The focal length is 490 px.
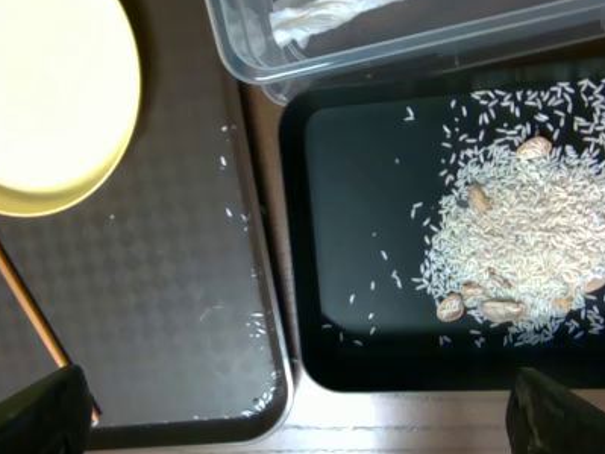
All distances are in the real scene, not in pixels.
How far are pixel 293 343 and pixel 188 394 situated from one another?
93 millimetres

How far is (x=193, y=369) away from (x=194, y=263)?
0.08 meters

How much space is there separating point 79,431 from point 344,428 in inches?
11.51

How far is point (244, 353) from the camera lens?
356mm

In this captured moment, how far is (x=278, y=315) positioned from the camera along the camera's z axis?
34.6cm

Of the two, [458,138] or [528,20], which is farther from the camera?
[458,138]

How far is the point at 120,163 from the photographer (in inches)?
13.53

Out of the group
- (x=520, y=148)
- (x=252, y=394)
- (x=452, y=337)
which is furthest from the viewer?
(x=252, y=394)

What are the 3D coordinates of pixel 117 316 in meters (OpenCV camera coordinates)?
(-0.139, 0.067, 0.366)

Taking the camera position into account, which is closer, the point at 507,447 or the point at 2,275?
the point at 507,447

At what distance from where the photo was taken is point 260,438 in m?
0.36

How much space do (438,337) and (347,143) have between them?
14.4 cm

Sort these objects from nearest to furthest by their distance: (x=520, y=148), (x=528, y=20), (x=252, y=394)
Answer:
(x=528, y=20) → (x=520, y=148) → (x=252, y=394)

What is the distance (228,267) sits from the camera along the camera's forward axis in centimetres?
34.6

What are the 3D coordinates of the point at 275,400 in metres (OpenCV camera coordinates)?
(-0.020, 0.127, 0.359)

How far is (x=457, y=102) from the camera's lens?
0.30m

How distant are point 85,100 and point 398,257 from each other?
23.9 cm

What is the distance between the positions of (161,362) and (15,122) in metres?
0.20

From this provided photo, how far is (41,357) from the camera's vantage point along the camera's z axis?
0.38 m

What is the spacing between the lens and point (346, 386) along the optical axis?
1.056 ft

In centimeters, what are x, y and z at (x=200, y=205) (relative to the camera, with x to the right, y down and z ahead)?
(-7.1, -1.5, 34.1)

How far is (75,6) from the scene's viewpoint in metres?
0.33

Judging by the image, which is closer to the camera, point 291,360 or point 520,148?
point 520,148
